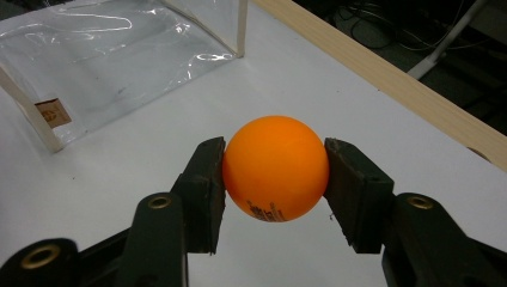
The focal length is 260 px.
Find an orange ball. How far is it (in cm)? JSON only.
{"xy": [275, 168], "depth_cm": 7.1}
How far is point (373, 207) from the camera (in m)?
0.07
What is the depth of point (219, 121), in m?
0.30
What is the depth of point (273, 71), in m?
0.35
